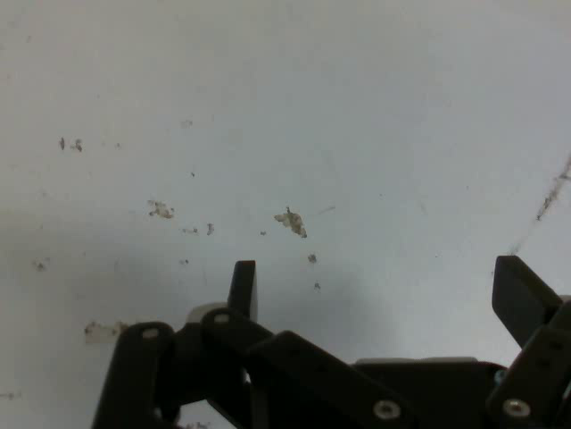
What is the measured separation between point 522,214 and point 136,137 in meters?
0.210

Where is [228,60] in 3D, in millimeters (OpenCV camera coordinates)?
(-32, -85, 299)

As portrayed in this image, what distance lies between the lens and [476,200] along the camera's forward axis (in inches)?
11.40

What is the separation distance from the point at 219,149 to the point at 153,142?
0.036 meters

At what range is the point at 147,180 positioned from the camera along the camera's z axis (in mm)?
288

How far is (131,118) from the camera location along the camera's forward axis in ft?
0.962

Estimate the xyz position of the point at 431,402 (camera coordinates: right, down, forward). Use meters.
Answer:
(0.028, 0.036, 0.105)

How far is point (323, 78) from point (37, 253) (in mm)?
177

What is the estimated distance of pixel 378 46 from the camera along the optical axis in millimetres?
302

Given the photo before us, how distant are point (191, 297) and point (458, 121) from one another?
0.171 m

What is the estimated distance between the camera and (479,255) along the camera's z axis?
28.5cm

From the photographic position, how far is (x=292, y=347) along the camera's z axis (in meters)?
0.116

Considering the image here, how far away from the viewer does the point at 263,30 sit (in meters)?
0.302

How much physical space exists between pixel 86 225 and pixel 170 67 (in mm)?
97

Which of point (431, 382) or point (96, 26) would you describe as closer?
point (431, 382)

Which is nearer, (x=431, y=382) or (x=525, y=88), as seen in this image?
(x=431, y=382)

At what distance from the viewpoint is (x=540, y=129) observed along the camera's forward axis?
0.297m

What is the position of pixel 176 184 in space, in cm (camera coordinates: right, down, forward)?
(-5.9, -1.6, 28.8)

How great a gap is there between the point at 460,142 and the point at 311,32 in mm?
102

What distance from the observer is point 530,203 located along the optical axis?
0.951 ft

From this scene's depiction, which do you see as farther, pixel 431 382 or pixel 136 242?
pixel 136 242
